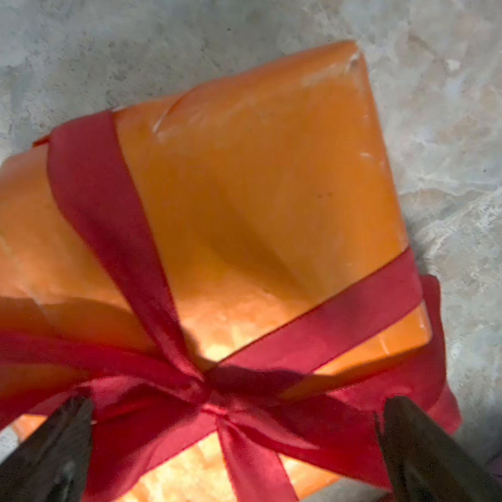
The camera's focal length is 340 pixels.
Does the photo show a red satin bow? True or false?
true
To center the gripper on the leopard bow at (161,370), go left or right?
not in view
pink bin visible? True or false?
false
Find the orange paper-wrapped box and give the pixel.
(260,200)
